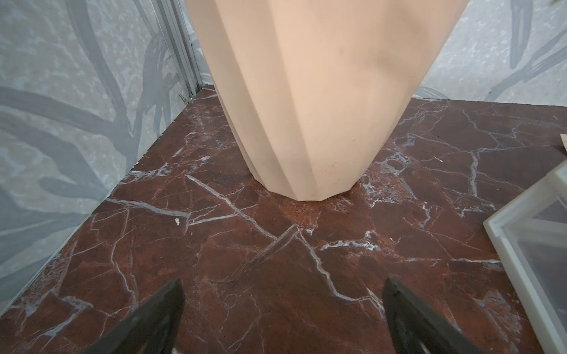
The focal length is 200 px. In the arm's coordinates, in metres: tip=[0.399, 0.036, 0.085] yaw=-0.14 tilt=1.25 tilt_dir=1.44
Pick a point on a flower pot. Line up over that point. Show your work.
Flower pot: at (306, 92)
Going straight down, the gripper lands at: (284, 323)
Offset right in the picture ≈ 0.015 m
Offset up in the picture ≈ 0.081 m
Picture right, in the arm's axes = (cos(yaw), sin(yaw)) = (cos(-0.14), sin(-0.14)) = (0.990, -0.140)
Picture up, in the arm's axes = (-sin(yaw), cos(yaw)) = (0.140, 0.990)
Move = offset right · picture right + offset up · picture up = 0.015 · (0.990, -0.140) + 0.081 · (0.140, 0.990) = (0.026, 0.078) m
Goal = tip + move = (0.399, 0.036) + (0.026, 0.078) = (0.425, 0.114) m
Length of the move = √(0.026² + 0.078²) = 0.082 m
Lined up before the move (within 0.02 m)? 0.082 ≥ 0.02, so no
